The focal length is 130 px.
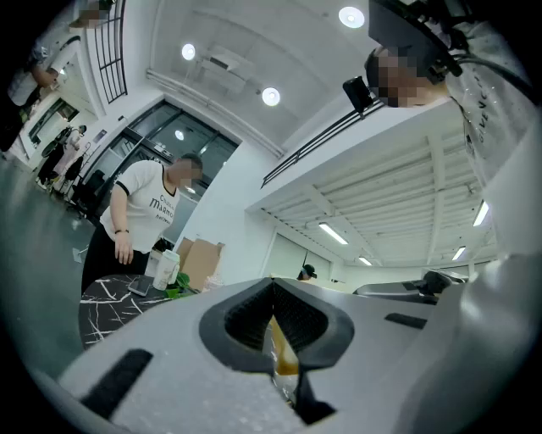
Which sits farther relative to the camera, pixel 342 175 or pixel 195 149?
pixel 195 149

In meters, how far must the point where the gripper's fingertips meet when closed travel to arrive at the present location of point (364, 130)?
1.656

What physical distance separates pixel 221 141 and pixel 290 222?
3.432 meters

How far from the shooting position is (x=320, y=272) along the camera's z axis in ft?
15.138

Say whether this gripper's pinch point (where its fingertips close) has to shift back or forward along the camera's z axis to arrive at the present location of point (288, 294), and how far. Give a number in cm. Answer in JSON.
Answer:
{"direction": "back", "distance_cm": 2.7}

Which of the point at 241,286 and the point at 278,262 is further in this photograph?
the point at 278,262

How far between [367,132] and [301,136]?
9.557ft

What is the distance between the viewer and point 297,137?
3521 millimetres

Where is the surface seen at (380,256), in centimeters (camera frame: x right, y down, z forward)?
(408.1, 150.5, 381.4)

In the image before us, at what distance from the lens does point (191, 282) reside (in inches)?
90.81

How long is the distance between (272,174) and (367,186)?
2.507m

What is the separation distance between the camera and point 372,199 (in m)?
1.942

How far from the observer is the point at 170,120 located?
280.1 cm

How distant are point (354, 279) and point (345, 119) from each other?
5.790 m

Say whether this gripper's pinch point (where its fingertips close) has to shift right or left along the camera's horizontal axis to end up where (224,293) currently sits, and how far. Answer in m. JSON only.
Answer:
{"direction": "left", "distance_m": 0.039}

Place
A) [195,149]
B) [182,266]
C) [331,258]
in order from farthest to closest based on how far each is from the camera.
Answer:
[331,258] > [195,149] > [182,266]

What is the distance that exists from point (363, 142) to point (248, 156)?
3.379 meters

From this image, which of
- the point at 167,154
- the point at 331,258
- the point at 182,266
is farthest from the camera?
the point at 331,258

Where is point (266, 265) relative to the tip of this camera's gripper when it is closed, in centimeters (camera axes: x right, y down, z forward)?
(-15.4, 137.2, 342.5)

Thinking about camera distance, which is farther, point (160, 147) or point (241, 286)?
point (160, 147)

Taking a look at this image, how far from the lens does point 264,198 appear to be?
8.904ft

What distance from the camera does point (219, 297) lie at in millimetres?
71

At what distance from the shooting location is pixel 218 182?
3.185 m

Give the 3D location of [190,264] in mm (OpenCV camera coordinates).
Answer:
(-1752, 1033, 2396)

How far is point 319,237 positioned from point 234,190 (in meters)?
3.099

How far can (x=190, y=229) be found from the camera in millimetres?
2665

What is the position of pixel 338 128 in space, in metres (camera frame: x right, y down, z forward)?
(1.108, -1.458, 1.736)
